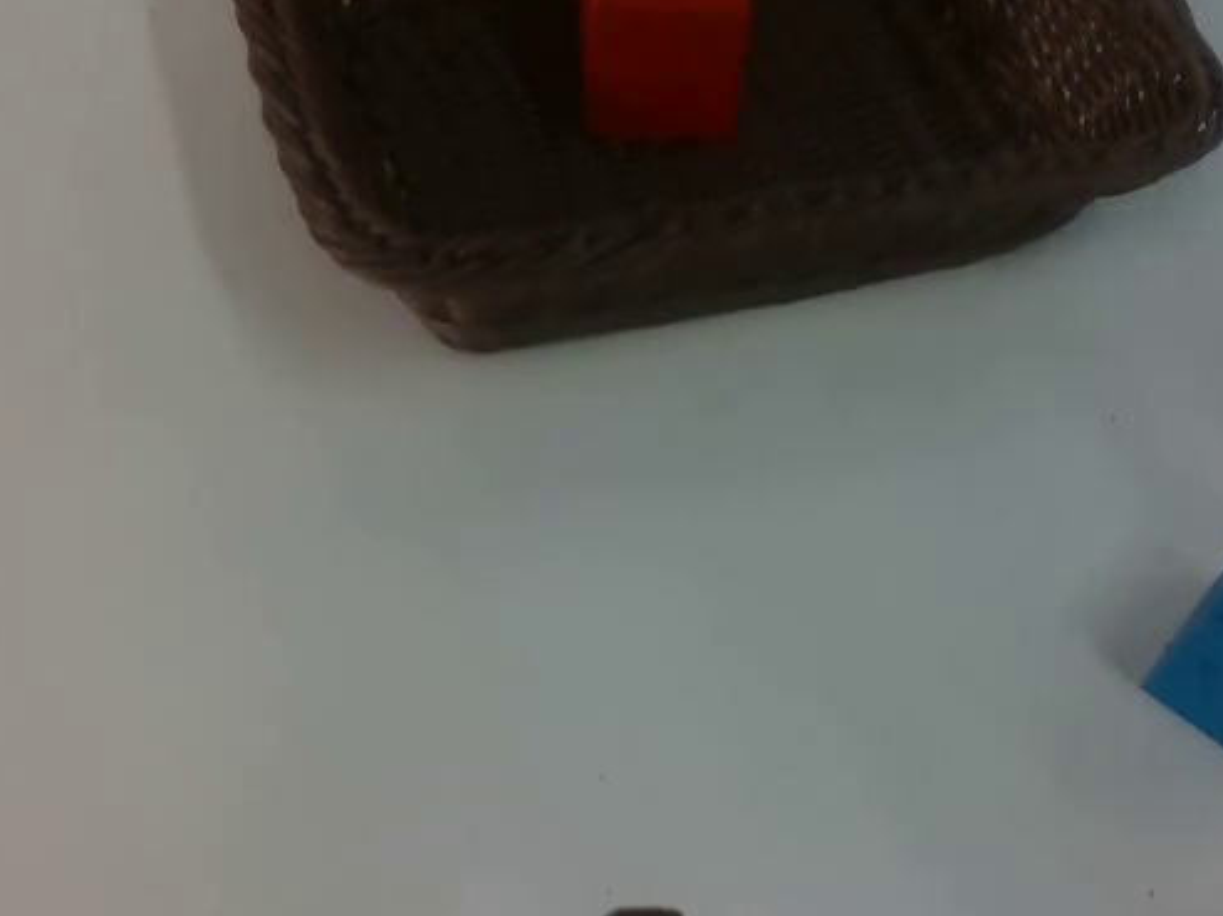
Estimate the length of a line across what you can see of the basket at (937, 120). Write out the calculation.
Actual span ≈ 27.3 cm
Edge pixels: (280, 160), (1192, 160)
Span in the image = 1192 − 280 = 912 px
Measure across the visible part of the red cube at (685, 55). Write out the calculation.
Actual span ≈ 5.0 cm
Edge pixels: (585, 55), (746, 55)
Span in the image = 746 − 585 = 161 px
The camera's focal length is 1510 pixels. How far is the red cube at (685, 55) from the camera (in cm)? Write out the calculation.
Distance from the camera = focal length × actual span / span in the image = 1510 × 5.0 / 161 = 46.9 cm
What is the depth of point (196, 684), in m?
0.414
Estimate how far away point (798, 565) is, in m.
0.459
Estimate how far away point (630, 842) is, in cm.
40.9
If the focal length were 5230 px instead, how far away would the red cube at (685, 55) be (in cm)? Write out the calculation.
Distance from the camera = focal length × actual span / span in the image = 5230 × 5.0 / 161 = 162.4 cm
